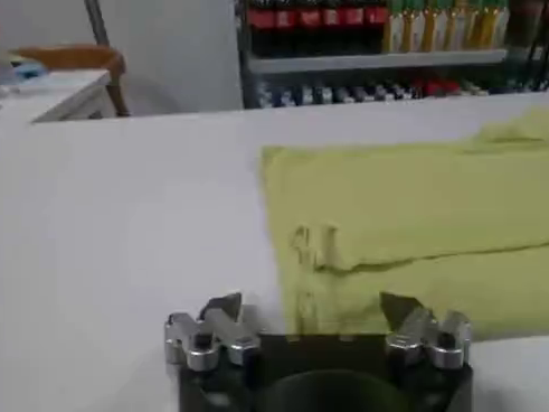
Input: Could you figure out which of the spot at (513, 52) and the spot at (439, 114) is farther away?
Output: It would be the spot at (513, 52).
Input: closer one? the spot at (329, 59) / the spot at (272, 298)
Output: The spot at (272, 298) is nearer.
Input: Who's farther from the camera here, the spot at (140, 73) or the spot at (339, 41)?
Output: the spot at (140, 73)
Input: Give the 3D distance separating the spot at (140, 73) and the spot at (439, 114).
Output: That's roughly 158.7 centimeters.
Input: What's the distance to the spot at (498, 99) from the camera position?
Output: Close to 56.6 centimeters.
